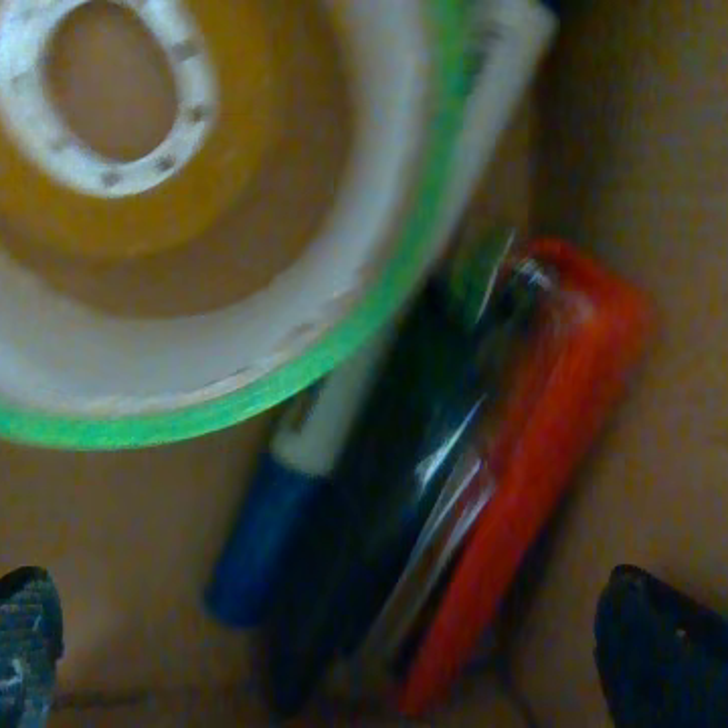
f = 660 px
1. Sideways adjustment for the smooth green tape roll, in mm? Positive means right.
-33
2. Which direction along the image's vertical axis must the gripper shift to point at the smooth green tape roll?
up
